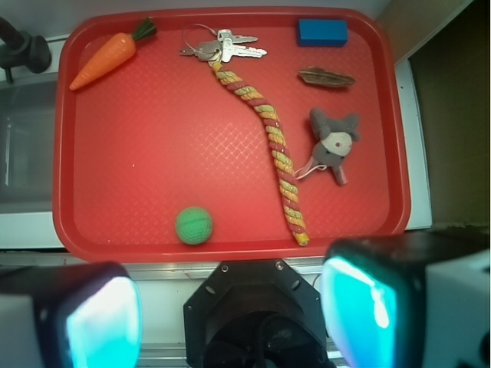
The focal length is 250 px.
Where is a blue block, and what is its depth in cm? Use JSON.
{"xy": [322, 31], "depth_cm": 29.1}
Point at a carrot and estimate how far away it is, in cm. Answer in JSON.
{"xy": [103, 59], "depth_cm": 27.8}
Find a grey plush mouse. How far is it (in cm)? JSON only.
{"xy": [334, 142], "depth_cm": 25.6}
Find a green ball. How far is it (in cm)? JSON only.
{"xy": [192, 225], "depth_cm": 24.4}
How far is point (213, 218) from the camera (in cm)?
28.0
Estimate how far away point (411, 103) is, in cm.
30.0
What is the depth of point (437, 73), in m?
0.267
